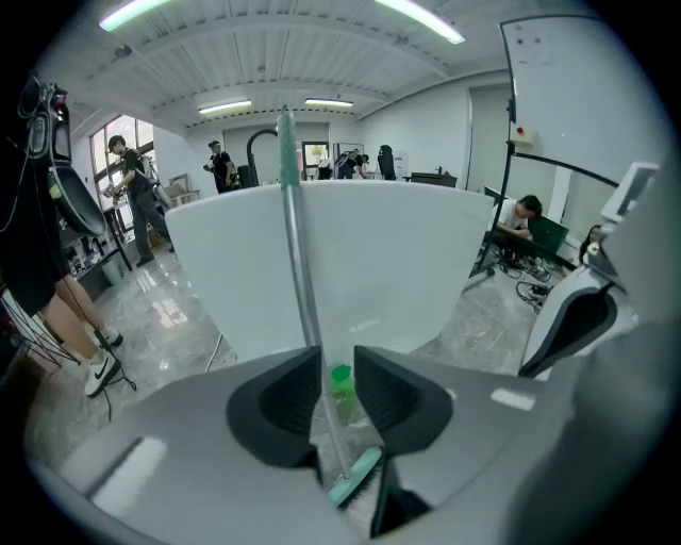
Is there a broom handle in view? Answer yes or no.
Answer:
Yes
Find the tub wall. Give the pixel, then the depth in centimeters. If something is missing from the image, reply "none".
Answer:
x=426, y=267, 31 centimetres
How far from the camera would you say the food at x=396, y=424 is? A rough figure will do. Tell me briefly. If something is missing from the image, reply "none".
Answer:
none
